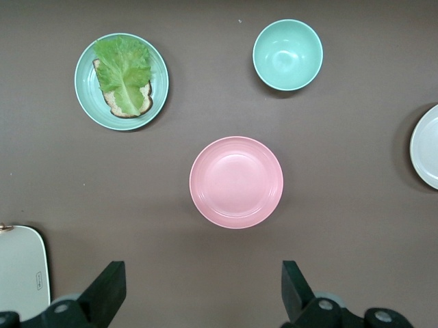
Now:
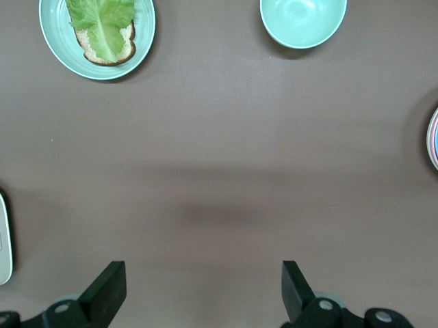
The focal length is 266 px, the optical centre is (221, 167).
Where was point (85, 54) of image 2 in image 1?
[111, 110]
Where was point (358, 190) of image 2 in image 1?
[357, 204]
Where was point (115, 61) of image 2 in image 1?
[138, 114]
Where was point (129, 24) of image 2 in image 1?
[146, 84]
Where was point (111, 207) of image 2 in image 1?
[138, 240]
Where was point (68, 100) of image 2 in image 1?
[98, 149]
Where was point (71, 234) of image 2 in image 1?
[102, 268]
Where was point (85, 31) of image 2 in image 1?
[112, 93]
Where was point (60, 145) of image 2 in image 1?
[91, 188]
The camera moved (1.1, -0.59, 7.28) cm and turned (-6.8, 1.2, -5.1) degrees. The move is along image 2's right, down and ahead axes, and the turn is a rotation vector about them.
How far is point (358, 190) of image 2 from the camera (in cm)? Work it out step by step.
In image 1: (357, 204)
Lens distortion: small
With the camera's turn undone = (357, 204) rotated by (6.8, -1.2, 5.1) degrees = (346, 183)
Disparity in x = 346 - 358 = -12 px
Pixels from centre = 346 - 221 = 125 px
Depth = (focal length * move right - pixels from centre * move ahead) / disparity = (266 * 1.1 - 125 * 7.28) / (-12) = (292.6 - 910) / (-12) = -617.4 / (-12) = 51.4 cm
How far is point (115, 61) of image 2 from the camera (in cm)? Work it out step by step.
In image 1: (138, 114)
Lens distortion: small
With the camera's turn undone = (138, 114) rotated by (6.8, -1.2, 5.1) degrees = (136, 72)
Disparity in x = 136 - 115 = 21 px
Pixels from centre = 136 - 221 = -85 px
Depth = (focal length * move right - pixels from centre * move ahead) / disparity = (266 * 1.1 - (-85) * 7.28) / 21 = (292.6 - (-618.8)) / 21 = 911.4 / 21 = 43.4 cm
